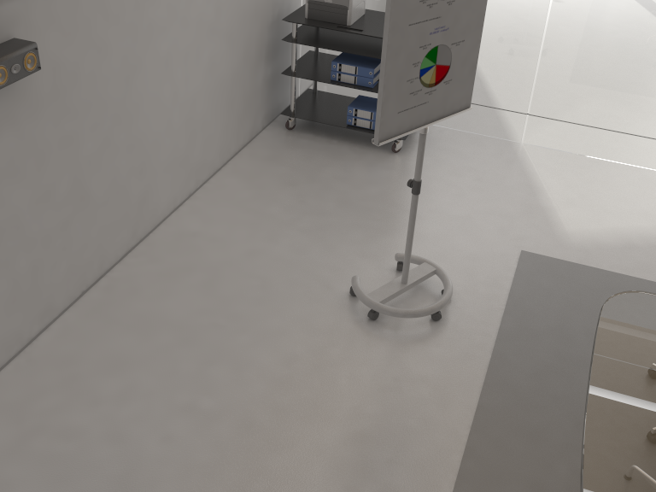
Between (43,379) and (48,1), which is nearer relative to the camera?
(48,1)

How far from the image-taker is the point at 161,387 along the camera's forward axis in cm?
350

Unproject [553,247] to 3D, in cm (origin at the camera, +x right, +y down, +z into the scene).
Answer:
(138, 1, 461)

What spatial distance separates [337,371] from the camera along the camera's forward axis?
363cm

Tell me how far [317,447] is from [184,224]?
6.20ft

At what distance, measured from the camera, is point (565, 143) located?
5682 millimetres

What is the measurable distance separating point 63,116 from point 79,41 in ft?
1.15

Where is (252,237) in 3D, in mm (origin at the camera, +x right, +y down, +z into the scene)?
(-451, -55, 4547)

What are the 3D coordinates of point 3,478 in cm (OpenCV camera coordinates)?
(-127, 91, 305)

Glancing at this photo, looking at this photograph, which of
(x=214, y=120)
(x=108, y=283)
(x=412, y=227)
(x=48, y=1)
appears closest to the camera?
(x=48, y=1)

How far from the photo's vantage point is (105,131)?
386 cm

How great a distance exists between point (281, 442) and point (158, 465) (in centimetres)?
51

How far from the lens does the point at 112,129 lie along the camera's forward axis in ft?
12.8

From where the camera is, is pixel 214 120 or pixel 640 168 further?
pixel 640 168

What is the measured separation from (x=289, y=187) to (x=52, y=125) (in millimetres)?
1886

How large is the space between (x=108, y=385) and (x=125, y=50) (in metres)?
1.66

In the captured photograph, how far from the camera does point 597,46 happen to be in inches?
206

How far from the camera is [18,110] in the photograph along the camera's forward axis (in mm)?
3231

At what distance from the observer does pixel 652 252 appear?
4.61 meters

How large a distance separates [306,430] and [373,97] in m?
3.08

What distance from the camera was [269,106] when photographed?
5.79 metres

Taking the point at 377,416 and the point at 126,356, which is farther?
the point at 126,356

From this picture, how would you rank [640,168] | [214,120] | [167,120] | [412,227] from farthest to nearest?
[640,168], [214,120], [167,120], [412,227]
